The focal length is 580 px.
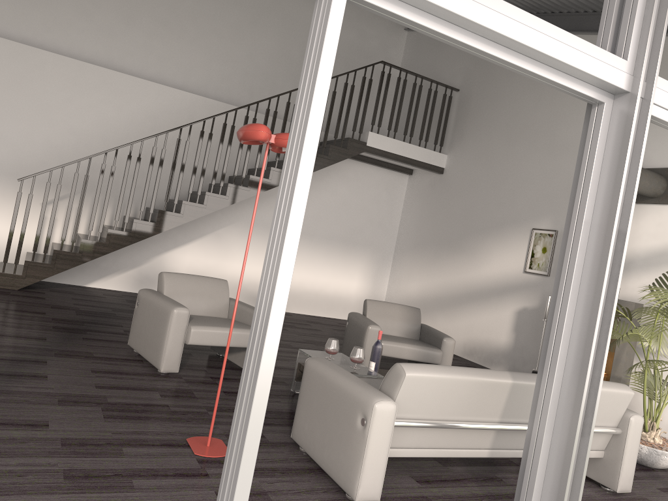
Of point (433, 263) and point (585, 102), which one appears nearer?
point (585, 102)

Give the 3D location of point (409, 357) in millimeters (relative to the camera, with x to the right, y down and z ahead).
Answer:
(733, 1261, 5623)

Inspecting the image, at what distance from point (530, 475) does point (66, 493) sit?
2105 mm

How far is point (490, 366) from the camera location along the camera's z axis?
25.3 feet

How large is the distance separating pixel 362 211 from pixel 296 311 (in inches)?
80.1

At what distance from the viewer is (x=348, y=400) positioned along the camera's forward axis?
118 inches

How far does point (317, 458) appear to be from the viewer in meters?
3.17

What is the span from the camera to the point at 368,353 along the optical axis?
5.61 meters

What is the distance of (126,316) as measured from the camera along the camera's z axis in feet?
21.1

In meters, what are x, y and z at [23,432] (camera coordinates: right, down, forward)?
(-1.57, 1.04, 2.92)

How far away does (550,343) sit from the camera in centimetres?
283

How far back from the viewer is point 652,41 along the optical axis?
282 centimetres

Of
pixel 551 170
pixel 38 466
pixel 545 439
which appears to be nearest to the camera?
pixel 38 466

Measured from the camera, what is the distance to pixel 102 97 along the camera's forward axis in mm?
7933

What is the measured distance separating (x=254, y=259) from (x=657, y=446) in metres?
6.06

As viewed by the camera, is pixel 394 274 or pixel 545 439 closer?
pixel 545 439

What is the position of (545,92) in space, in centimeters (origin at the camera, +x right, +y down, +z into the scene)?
(283, -181, 774)

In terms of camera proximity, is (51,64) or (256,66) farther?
(256,66)

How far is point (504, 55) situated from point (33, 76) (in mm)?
6968

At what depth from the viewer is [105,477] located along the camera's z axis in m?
2.63

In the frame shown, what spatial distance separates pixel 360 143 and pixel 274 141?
18.3ft

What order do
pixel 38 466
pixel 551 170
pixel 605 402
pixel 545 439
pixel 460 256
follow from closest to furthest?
pixel 38 466, pixel 545 439, pixel 605 402, pixel 551 170, pixel 460 256

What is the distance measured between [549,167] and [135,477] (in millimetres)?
6324
